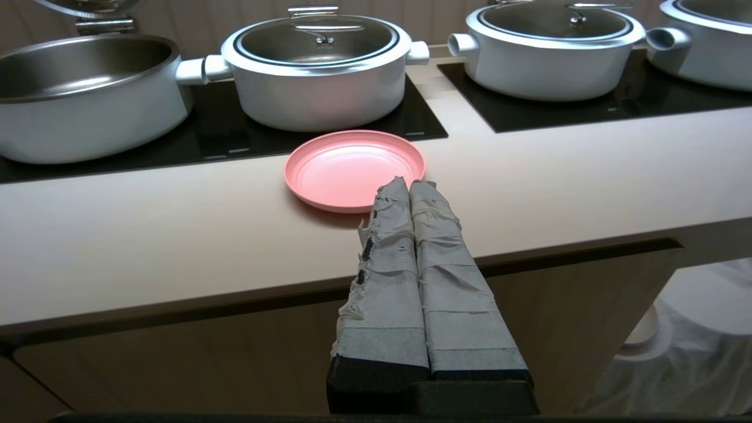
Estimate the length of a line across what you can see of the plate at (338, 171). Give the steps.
Actual span ≈ 19.4 cm
Opposite edges: (283, 171), (425, 171)
Span in the image = 425 - 283 = 142 px
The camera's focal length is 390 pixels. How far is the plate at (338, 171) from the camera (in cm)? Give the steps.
Depth = focal length × actual span / span in the image = 390 × 19.4 / 142 = 53.3 cm
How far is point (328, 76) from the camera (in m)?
0.566
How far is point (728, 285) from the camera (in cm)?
90.3
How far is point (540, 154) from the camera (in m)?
0.594
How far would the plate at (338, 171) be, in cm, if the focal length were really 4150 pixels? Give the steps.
Depth = focal length × actual span / span in the image = 4150 × 19.4 / 142 = 567.0 cm
